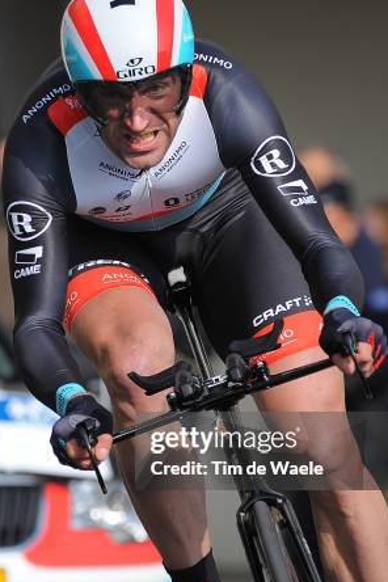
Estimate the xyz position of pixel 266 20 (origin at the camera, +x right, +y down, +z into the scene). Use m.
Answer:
(0.46, -1.69, 25.10)

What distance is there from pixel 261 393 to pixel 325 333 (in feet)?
3.44

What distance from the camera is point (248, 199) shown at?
10322 millimetres

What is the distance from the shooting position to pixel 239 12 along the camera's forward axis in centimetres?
2506

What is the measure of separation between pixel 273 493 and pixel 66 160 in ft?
3.41

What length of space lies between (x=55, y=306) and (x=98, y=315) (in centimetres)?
23

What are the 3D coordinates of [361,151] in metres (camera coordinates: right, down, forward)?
(1.05, -0.87, 25.11)

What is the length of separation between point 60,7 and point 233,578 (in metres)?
3.64

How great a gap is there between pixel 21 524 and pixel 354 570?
13.6 feet

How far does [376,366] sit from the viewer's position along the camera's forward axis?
344 inches

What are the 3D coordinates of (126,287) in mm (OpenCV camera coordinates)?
(-164, -8, 9758)

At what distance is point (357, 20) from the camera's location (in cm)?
2498

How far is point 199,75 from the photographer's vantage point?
967 centimetres

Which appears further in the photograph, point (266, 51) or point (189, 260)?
point (266, 51)

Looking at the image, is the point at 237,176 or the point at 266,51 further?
the point at 266,51

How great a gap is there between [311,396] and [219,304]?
0.46 meters

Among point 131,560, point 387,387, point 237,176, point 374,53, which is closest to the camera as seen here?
point 237,176

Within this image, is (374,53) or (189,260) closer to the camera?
(189,260)

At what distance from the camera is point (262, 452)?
9.19 meters

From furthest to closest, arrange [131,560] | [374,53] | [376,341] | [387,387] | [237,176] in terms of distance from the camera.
[374,53], [387,387], [131,560], [237,176], [376,341]

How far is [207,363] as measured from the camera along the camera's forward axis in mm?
9601

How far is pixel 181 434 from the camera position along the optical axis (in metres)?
9.01

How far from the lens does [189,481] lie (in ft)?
30.8
